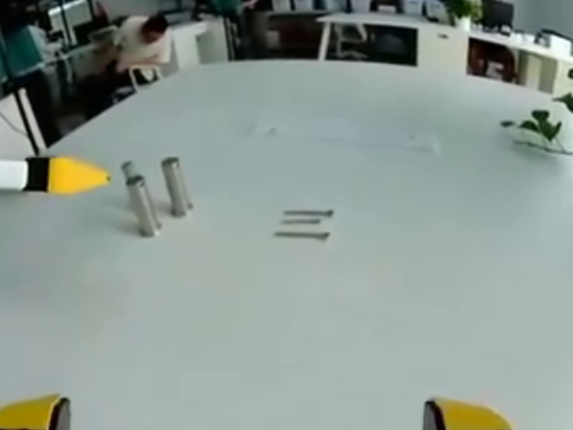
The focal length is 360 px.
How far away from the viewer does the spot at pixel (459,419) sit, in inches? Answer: 4.4 in
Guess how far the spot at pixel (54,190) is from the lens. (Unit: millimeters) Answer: 241 mm
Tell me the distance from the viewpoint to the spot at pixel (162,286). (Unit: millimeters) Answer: 296 mm
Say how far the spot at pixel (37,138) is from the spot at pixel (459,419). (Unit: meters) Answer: 2.441 m
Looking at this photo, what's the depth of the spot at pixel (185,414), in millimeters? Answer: 199 mm
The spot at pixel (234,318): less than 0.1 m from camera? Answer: no
